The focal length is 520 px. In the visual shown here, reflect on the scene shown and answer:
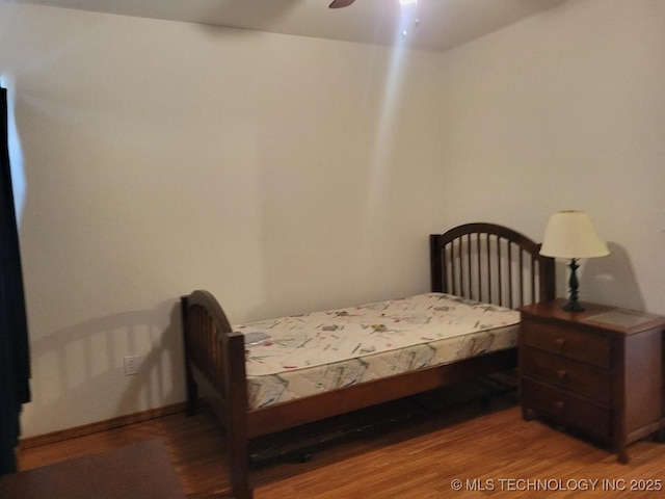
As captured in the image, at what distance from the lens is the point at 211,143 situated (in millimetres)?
3178

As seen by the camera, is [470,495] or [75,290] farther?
[75,290]

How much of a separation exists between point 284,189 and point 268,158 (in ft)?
0.74

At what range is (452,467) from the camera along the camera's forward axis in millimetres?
2434

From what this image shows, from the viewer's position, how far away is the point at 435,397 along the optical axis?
327cm

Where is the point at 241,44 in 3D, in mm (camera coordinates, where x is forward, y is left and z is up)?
(3219, 566, 1277)

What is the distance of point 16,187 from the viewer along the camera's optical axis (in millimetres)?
2730

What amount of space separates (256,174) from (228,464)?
5.68ft

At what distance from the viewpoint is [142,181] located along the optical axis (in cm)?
302

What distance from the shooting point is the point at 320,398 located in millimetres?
2439

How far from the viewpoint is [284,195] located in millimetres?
3418

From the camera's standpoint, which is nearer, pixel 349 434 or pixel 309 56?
pixel 349 434

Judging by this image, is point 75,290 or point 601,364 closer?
point 601,364

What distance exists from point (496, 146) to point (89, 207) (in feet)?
8.56

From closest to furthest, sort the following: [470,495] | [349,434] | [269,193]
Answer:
[470,495] → [349,434] → [269,193]

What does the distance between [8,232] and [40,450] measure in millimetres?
1243

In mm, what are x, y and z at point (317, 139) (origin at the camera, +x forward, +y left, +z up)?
(3514, 102, 745)

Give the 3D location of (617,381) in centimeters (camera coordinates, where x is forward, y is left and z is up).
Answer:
(238, -131, -60)

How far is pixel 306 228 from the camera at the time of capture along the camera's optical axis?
3.50 m

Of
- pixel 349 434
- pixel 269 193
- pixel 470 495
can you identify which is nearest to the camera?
pixel 470 495

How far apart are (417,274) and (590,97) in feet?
5.57

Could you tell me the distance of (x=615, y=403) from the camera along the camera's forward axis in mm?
2396

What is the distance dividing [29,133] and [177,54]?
925 mm
